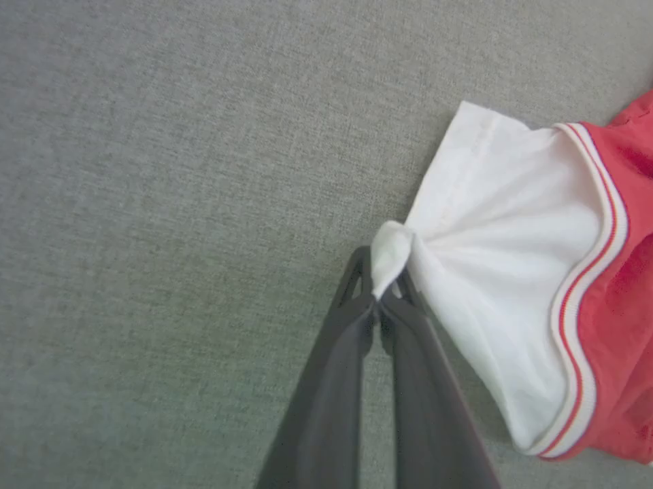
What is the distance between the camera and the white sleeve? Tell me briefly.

0.134 m or so.

